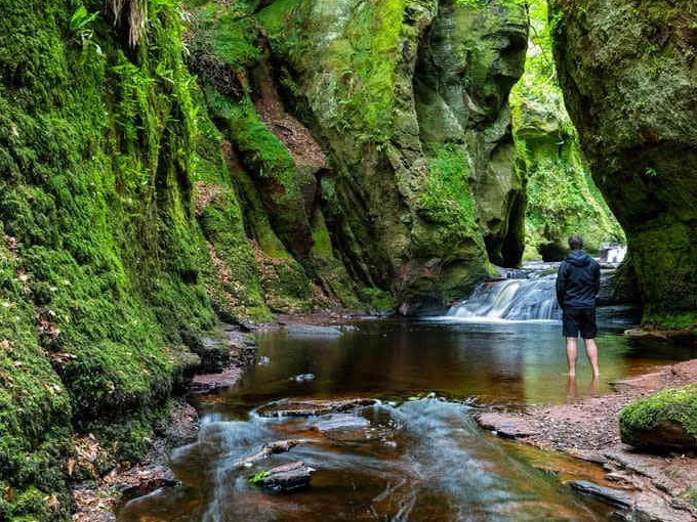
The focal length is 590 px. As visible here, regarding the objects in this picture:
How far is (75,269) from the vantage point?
4879 mm

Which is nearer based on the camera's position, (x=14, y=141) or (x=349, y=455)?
(x=14, y=141)

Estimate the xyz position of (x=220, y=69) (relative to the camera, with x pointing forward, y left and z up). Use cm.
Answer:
(1961, 419, 632)

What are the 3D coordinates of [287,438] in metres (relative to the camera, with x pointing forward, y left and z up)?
(6.00, 0.62, -1.80)

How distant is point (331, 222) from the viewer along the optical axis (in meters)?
20.4

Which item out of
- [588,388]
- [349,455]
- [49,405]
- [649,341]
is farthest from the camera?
[649,341]

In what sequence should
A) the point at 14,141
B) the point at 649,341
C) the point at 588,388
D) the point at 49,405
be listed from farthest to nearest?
the point at 649,341 > the point at 588,388 > the point at 14,141 > the point at 49,405

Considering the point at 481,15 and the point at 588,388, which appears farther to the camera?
the point at 481,15

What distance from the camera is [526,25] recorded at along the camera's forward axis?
24.6m

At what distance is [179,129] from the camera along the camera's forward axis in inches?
345

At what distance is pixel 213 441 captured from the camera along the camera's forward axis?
5.85m

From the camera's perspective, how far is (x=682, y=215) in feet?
43.8

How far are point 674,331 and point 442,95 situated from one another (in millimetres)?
13525

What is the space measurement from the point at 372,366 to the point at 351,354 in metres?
1.37

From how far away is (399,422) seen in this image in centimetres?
653

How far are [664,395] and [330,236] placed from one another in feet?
52.4

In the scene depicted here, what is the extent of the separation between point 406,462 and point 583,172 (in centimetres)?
4082

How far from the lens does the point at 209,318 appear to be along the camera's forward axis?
9.17 m

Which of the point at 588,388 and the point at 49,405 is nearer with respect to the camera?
the point at 49,405

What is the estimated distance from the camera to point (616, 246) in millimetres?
36888

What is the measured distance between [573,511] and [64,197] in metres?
4.65

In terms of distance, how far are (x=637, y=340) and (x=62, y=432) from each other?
41.6 ft

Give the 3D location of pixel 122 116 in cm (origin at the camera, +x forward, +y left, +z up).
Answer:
(667, 250, 161)
